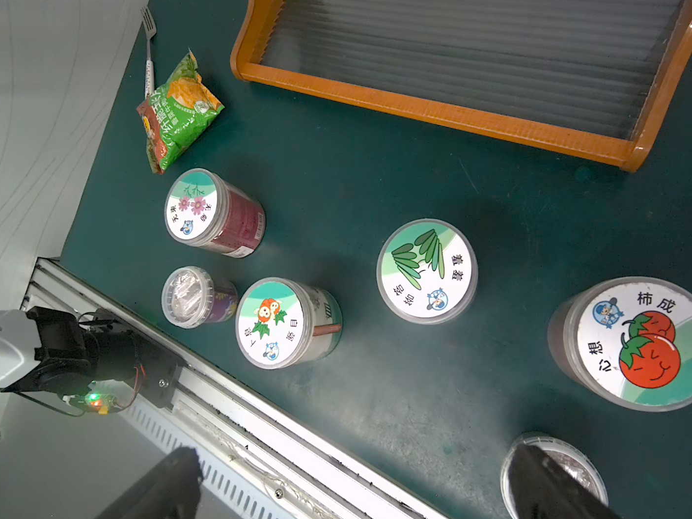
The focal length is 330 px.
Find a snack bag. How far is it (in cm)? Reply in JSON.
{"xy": [179, 110], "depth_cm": 48.2}
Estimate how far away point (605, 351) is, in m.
0.228
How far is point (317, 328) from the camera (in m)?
0.335
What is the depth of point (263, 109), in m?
0.479
